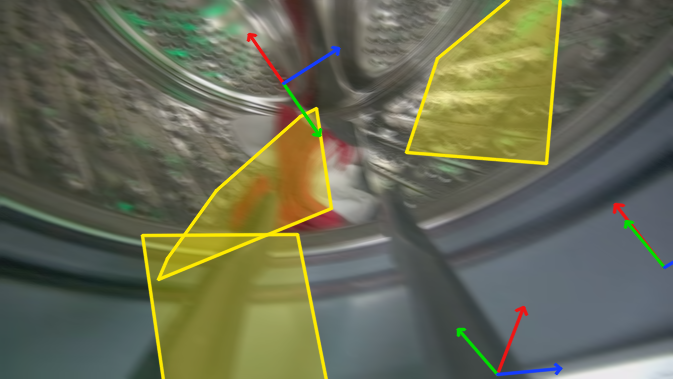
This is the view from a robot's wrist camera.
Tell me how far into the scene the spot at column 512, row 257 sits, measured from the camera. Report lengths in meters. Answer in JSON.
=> {"value_m": 0.136}
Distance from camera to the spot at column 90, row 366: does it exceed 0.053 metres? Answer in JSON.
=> {"value": true}
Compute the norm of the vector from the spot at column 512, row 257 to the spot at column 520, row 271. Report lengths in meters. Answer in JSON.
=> {"value_m": 0.008}
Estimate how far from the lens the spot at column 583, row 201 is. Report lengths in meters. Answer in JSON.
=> {"value_m": 0.120}
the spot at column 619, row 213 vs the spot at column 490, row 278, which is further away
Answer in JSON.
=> {"value": "spot at column 490, row 278"}
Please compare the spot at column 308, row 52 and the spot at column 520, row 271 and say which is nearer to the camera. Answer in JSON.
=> {"value": "spot at column 520, row 271"}
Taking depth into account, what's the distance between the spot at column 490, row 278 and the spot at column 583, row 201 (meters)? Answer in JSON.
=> {"value_m": 0.059}
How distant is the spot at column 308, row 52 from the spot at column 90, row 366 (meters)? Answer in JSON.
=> {"value_m": 0.399}
